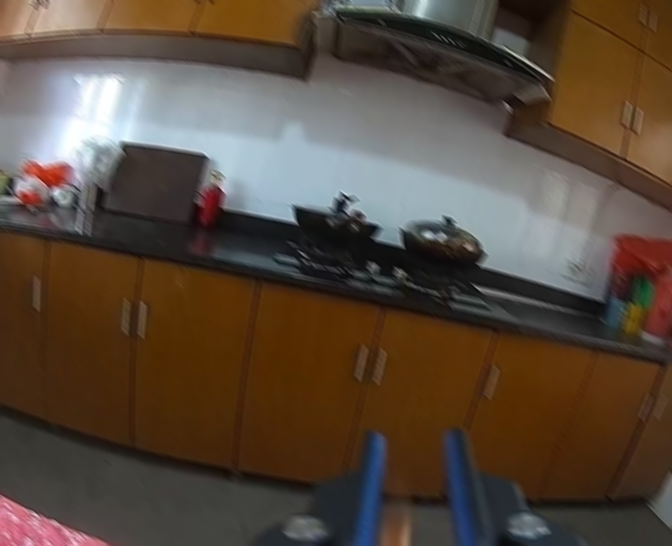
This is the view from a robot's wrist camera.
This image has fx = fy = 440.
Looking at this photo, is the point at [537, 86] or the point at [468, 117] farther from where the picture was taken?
the point at [468, 117]
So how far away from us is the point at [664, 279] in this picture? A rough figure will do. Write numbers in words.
one hundred fifty-seven centimetres
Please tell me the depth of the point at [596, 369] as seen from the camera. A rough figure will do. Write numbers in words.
one hundred thirty-eight centimetres
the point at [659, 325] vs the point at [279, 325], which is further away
the point at [659, 325]
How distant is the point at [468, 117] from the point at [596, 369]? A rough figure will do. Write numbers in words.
one hundred eighteen centimetres
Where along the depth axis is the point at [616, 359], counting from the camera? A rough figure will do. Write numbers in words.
one hundred thirty-eight centimetres
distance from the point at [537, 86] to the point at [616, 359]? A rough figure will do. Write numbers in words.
one hundred seven centimetres
